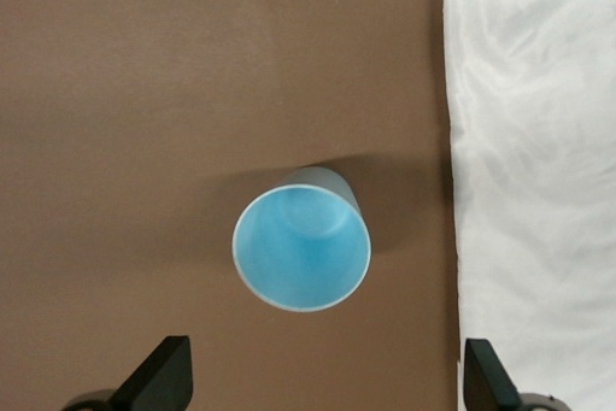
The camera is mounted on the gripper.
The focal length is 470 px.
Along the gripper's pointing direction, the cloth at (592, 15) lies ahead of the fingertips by 14 cm.
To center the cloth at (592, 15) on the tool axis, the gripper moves 16 cm to the right and 16 cm up.
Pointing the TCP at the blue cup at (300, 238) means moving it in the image up.
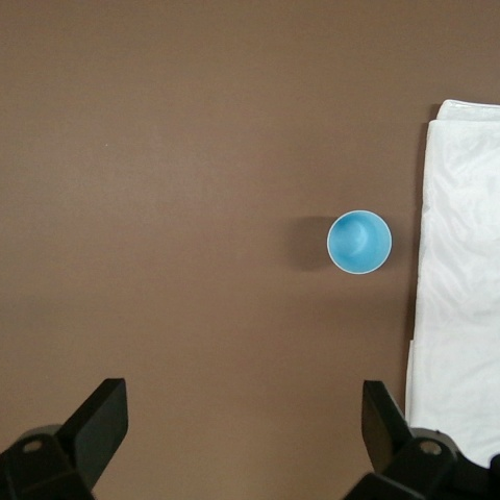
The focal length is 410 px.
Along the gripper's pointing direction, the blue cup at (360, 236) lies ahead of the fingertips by 40 cm.
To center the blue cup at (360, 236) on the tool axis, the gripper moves 14 cm to the right and 5 cm up.
